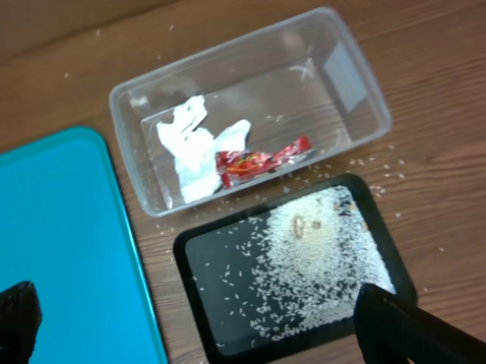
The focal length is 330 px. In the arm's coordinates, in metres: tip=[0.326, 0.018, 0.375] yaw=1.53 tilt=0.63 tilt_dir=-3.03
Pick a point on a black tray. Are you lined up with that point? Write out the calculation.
Black tray: pixel (214, 273)
Going straight down, the gripper lands at: (224, 255)
Error right in the picture ≈ -0.015 m
Error up in the picture ≈ -0.026 m
Picture right, in the arm's axes = (cos(yaw), sin(yaw)) = (cos(1.53), sin(1.53)) = (0.041, 0.999)
Picture up, in the arm's axes = (-sin(yaw), cos(yaw)) = (-0.999, 0.041)
Move = error right × picture right + error up × picture up = -0.015 × (0.041, 0.999) + (-0.026) × (-0.999, 0.041) = (0.025, -0.016) m
Target = tip + move = (0.326, 0.018) + (0.025, -0.016) = (0.351, 0.002) m
Length of the move = √(0.025² + (-0.016)²) = 0.030 m
Lined up (within 0.02 m)? 0.030 ≥ 0.02, so no
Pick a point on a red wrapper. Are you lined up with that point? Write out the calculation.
Red wrapper: pixel (264, 159)
Going straight down, the gripper lands at: (224, 255)
Error right in the picture ≈ 0.059 m
Error up in the picture ≈ 0.134 m
Picture right, in the arm's axes = (cos(yaw), sin(yaw)) = (cos(1.53), sin(1.53)) = (0.041, 0.999)
Picture up, in the arm's axes = (-sin(yaw), cos(yaw)) = (-0.999, 0.041)
Move = error right × picture right + error up × picture up = 0.059 × (0.041, 0.999) + 0.134 × (-0.999, 0.041) = (-0.131, 0.064) m
Target = tip + move = (0.326, 0.018) + (-0.131, 0.064) = (0.195, 0.082) m
Length of the move = √((-0.131)² + 0.064²) = 0.146 m
Lined up (within 0.02 m)? 0.146 ≥ 0.02, so no
